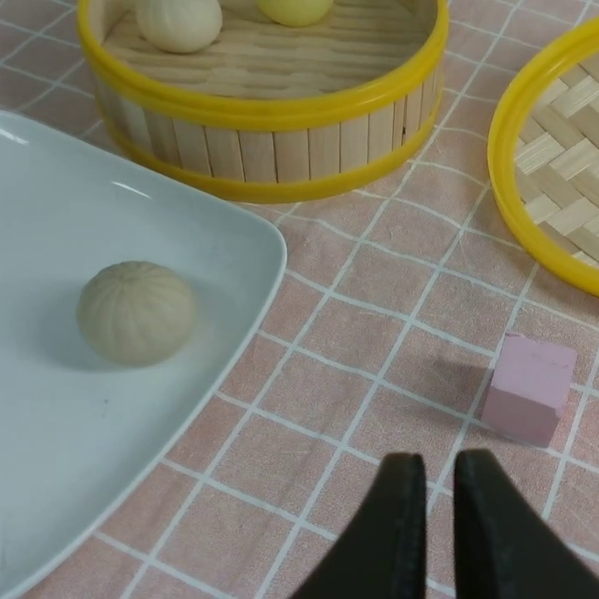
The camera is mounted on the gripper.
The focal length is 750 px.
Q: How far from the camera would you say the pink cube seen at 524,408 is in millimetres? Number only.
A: 340
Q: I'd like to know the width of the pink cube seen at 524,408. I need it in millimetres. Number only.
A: 34
